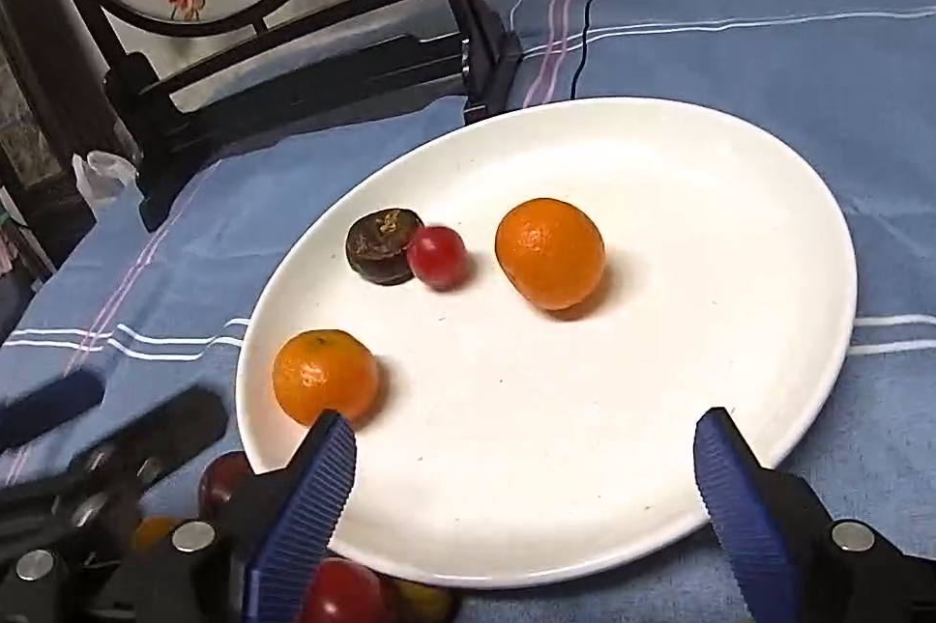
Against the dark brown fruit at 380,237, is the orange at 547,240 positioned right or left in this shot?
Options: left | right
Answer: right
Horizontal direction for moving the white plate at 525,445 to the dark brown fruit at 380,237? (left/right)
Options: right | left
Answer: left
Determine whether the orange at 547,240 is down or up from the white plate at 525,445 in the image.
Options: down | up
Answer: up
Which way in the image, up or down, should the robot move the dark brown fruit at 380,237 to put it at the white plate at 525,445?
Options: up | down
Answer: down
